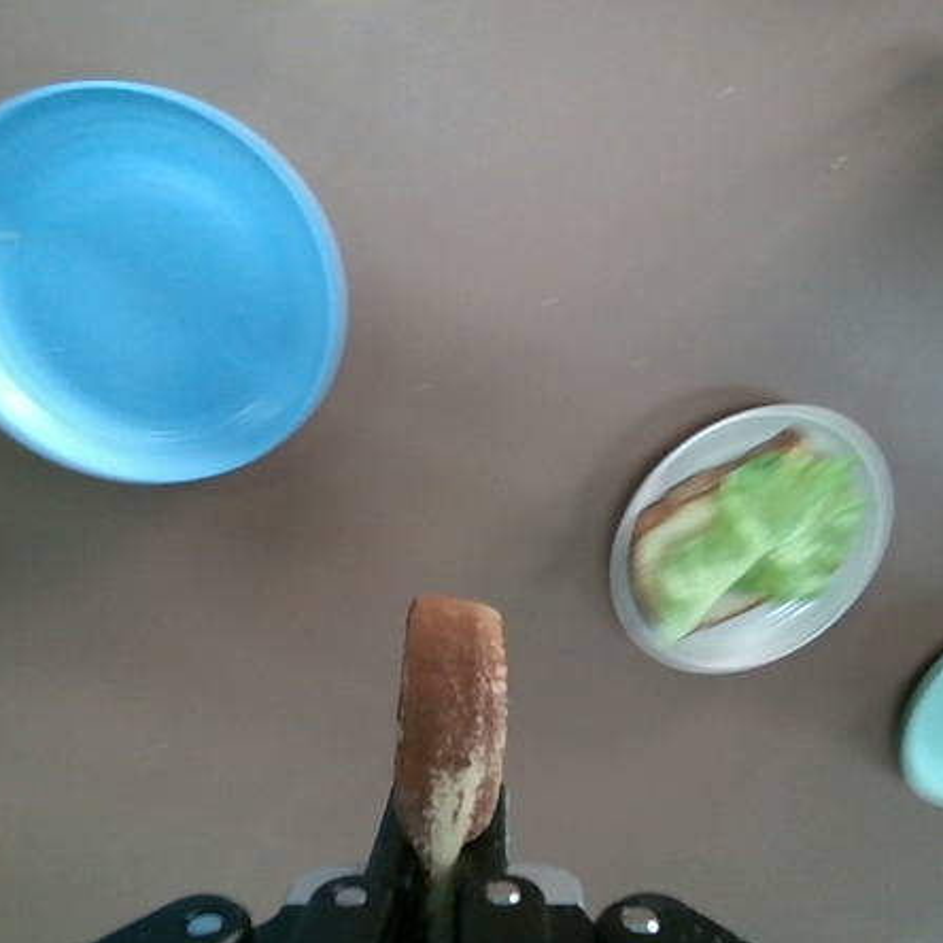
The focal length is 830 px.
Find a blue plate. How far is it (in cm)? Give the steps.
Pixel: (130, 275)
Edges: (128, 83), (128, 481)
Size in pixels = 481 - 83 = 398 px
Physical size ≈ 19.9 cm
Depth = focal length · physical size / size in pixels = 830 · 19.9 / 398 = 41.5 cm
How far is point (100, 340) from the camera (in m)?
0.44
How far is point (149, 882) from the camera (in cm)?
60.3
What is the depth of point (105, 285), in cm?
42.7
